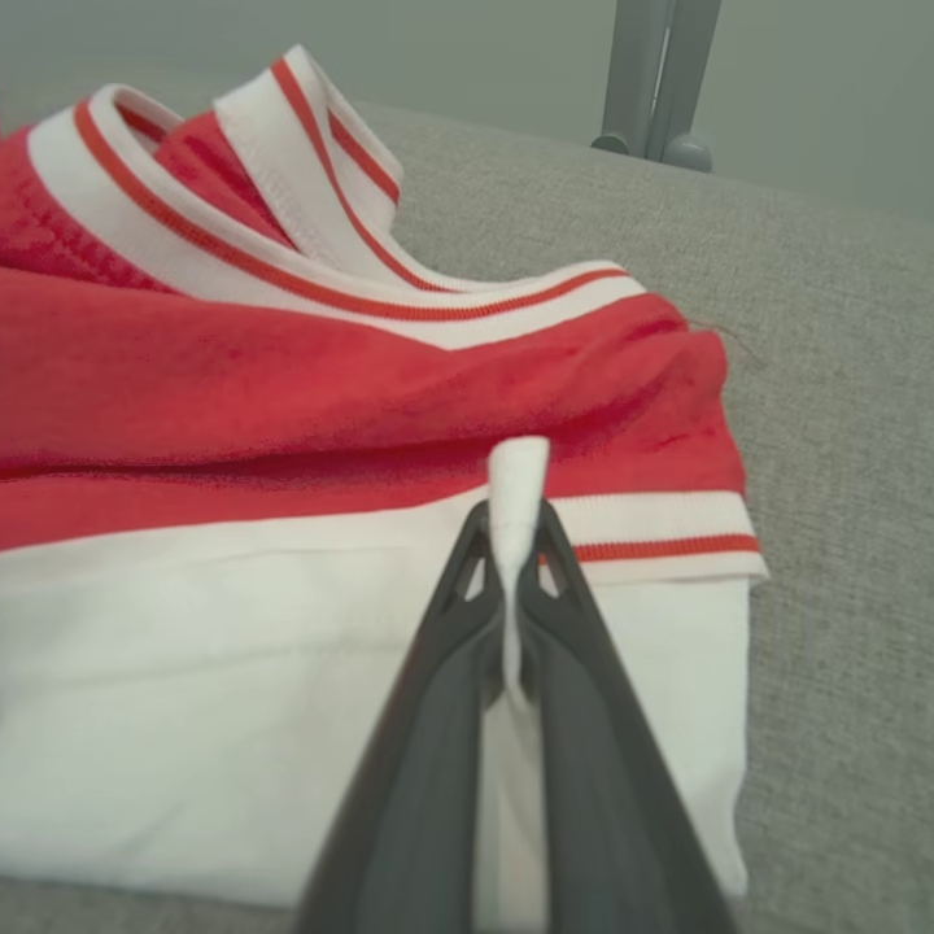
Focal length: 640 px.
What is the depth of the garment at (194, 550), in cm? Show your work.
Real span ≈ 13.9 cm
Endpoints: (174, 889), (221, 102)
Span in the image = √((221 - 174)² + (889 - 102)²) = 788 px
Distance = focal length · real span / span in the image = 640 · 13.9 / 788 = 11.3 cm
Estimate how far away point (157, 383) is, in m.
0.108
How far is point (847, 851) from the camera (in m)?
0.092
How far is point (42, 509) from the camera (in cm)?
10.6
